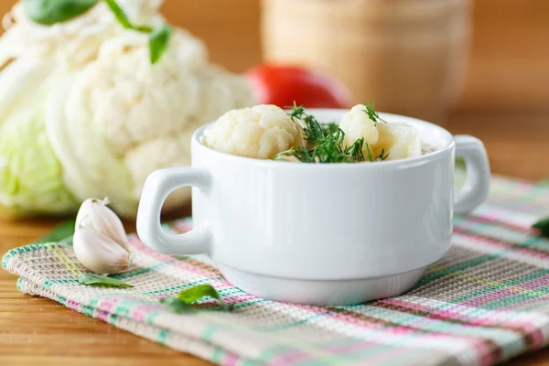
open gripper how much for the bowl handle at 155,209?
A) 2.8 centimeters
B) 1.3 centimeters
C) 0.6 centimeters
A)
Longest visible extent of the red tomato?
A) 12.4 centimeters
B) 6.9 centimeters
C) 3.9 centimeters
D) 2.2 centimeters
B)
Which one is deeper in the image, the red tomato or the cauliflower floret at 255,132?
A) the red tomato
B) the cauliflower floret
A)
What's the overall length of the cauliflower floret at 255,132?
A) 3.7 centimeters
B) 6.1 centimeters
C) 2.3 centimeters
A)
